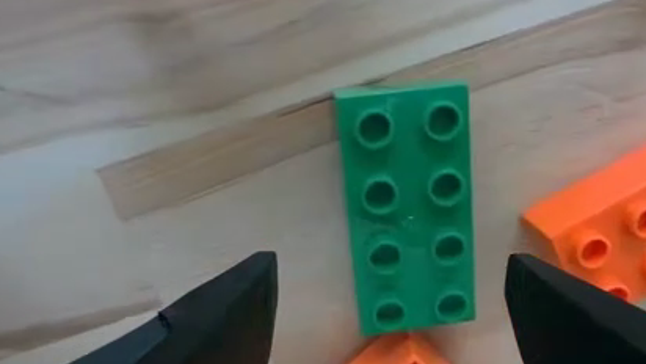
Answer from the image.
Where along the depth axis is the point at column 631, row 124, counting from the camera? around 147 millimeters
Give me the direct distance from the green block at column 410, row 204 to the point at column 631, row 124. around 77 millimeters
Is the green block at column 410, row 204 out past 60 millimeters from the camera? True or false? true
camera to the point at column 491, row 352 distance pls around 169 millimeters
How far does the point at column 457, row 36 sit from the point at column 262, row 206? around 74 millimeters
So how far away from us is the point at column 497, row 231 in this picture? around 157 millimeters
